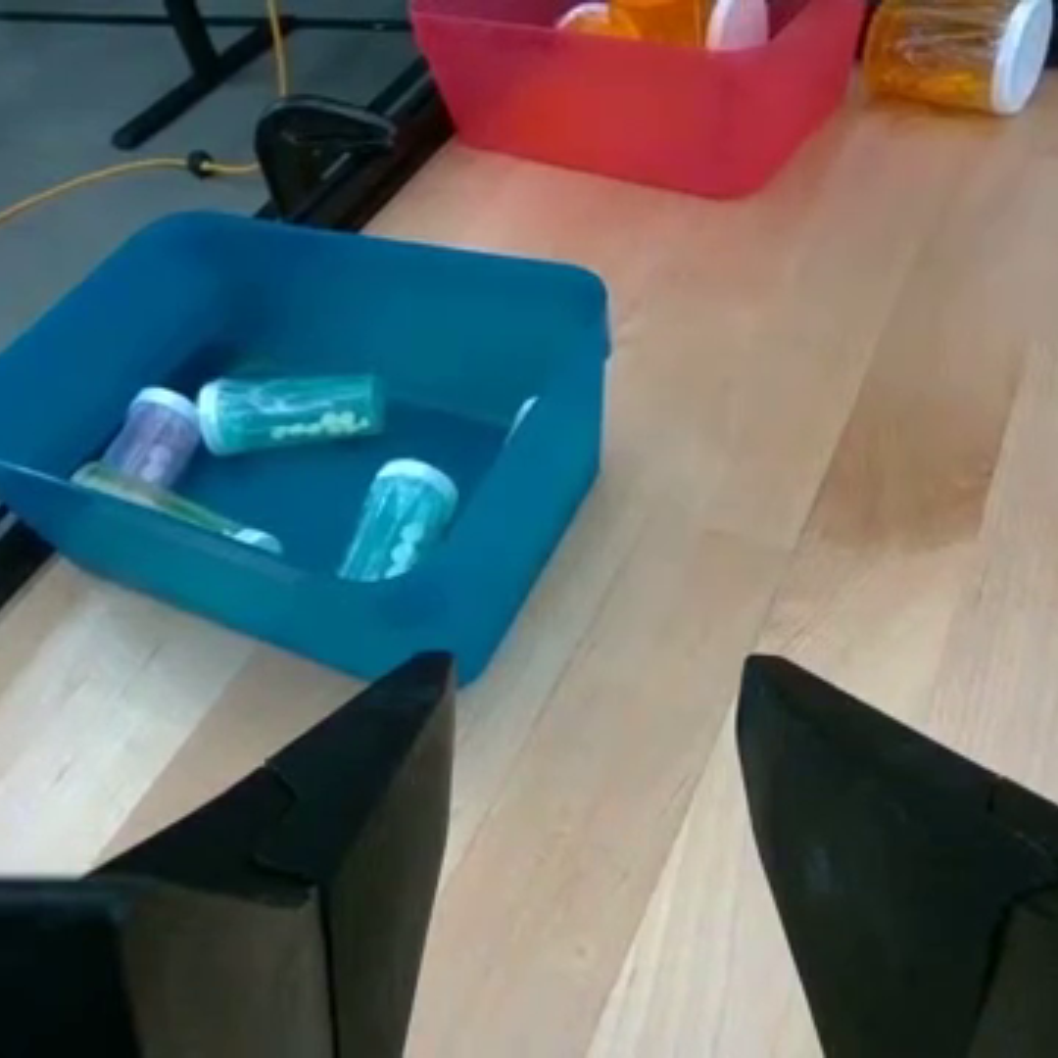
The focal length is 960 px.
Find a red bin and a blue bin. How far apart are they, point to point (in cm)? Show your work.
Red bin: at (686, 119), depth ≈ 39.8 cm
Blue bin: at (227, 295), depth ≈ 36.4 cm
Gap in the image plane ≈ 20.0 cm
Depth gap = 39.8 - 36.4 = 3.4 cm
Total distance = √(gap in the image plane² + depth gap²) = √(20.0² + 3.4²) = 20.3 cm
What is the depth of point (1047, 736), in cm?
23.8
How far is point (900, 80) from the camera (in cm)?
43.6
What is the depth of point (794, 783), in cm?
8.8
